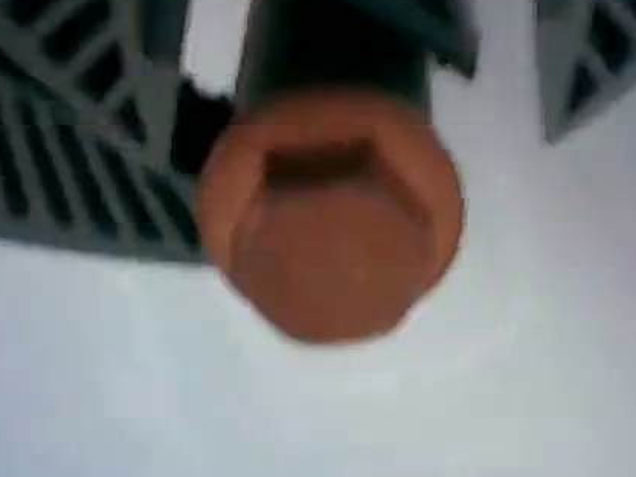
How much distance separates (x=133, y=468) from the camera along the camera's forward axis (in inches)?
8.17

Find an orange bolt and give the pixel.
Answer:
[330,220]

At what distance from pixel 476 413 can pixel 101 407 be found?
0.126m

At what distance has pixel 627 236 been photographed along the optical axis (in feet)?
0.886

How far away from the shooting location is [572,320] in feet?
0.845

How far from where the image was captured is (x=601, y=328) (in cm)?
26.0

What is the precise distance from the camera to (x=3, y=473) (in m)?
0.198

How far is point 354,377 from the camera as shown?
0.231 metres

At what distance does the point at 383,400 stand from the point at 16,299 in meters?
0.122

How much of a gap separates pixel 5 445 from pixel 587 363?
0.199m

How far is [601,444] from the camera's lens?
25.2cm

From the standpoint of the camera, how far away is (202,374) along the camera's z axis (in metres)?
0.218

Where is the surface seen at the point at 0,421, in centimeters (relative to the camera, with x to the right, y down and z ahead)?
(-9.4, 5.4, 20.0)

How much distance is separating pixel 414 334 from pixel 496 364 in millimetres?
32

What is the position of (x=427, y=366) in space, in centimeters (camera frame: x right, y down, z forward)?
(3.8, 4.4, 23.9)

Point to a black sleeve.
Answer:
(330, 51)
